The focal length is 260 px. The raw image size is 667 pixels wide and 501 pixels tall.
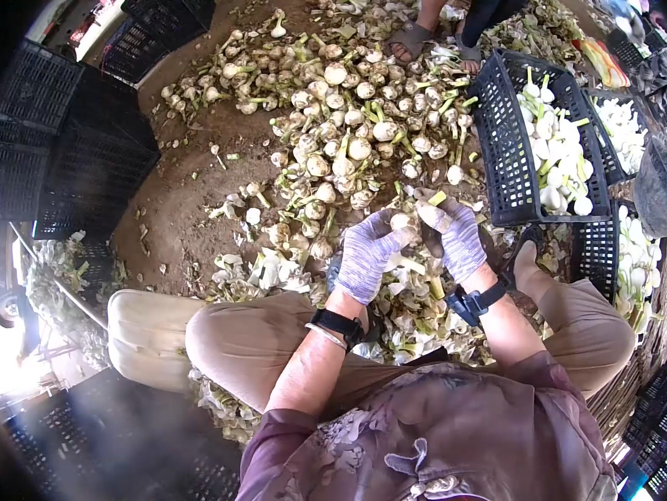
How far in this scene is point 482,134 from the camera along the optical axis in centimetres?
58.9

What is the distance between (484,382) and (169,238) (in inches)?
36.91

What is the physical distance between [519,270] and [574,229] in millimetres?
330

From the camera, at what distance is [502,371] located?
27.3cm

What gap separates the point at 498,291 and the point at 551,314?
10.14 inches

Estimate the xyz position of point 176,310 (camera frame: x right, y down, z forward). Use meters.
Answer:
(-0.465, 0.173, 0.632)

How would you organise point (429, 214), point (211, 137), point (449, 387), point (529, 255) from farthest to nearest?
point (211, 137)
point (529, 255)
point (429, 214)
point (449, 387)

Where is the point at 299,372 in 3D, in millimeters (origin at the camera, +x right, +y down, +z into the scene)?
(-45, 155, 299)

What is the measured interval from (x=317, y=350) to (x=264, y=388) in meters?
0.108

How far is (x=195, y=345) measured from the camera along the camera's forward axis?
30.2 centimetres

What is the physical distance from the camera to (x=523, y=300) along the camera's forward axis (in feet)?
1.933

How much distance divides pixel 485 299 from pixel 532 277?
342 mm

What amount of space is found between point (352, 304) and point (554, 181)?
1.916 ft

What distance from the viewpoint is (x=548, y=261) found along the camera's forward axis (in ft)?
1.867

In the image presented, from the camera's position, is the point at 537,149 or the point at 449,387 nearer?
the point at 449,387

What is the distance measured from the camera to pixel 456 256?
30.4 cm

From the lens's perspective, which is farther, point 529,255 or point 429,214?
point 529,255

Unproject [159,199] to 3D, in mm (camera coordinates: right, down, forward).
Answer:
(-642, -185, 767)

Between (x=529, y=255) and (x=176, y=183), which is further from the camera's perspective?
(x=176, y=183)

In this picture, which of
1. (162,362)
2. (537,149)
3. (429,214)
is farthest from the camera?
(162,362)

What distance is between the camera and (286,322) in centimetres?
36.8

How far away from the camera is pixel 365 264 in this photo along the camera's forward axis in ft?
1.026

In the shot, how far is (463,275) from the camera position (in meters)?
0.308
